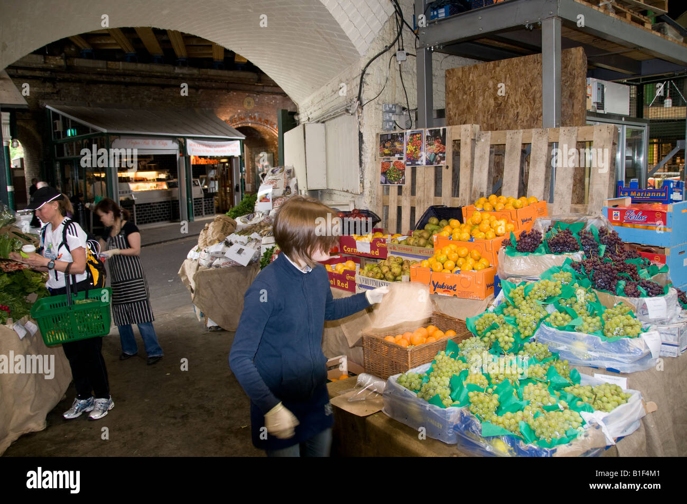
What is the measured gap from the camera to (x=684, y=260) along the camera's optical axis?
4570 millimetres

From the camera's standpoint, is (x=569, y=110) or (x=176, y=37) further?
(x=176, y=37)

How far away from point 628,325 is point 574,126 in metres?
3.28

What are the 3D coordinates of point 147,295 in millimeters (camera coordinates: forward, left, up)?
(5449, 2166, -485)

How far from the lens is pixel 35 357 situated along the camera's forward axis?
4156 millimetres

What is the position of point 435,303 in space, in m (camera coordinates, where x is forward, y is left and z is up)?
(4.15, -0.78, -0.43)

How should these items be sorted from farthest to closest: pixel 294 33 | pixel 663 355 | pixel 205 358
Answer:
pixel 294 33, pixel 205 358, pixel 663 355

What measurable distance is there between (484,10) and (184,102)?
16.1 m

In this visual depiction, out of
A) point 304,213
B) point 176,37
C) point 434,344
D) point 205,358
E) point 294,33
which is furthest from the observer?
point 176,37

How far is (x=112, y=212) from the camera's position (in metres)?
5.21

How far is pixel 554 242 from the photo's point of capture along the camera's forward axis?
3598mm

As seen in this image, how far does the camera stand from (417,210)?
5973 millimetres

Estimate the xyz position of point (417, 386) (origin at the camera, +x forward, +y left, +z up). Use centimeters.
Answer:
(285, -43, -78)

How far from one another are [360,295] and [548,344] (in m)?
1.26

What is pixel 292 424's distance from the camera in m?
1.94

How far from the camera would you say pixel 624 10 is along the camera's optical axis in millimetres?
5969

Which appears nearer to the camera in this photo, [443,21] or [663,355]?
[663,355]

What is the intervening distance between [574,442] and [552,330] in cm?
84

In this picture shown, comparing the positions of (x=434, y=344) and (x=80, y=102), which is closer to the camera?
(x=434, y=344)

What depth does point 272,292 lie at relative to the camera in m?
2.04

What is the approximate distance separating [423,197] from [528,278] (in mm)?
2511

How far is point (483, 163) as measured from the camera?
5281mm

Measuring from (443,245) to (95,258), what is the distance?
3.07 meters
